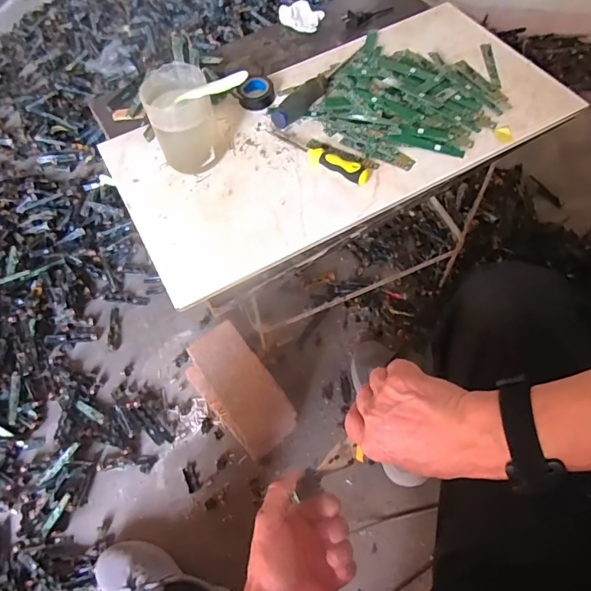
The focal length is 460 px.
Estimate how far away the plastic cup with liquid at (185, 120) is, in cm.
56.4
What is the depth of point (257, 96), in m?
0.640
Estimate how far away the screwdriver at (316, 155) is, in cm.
58.7
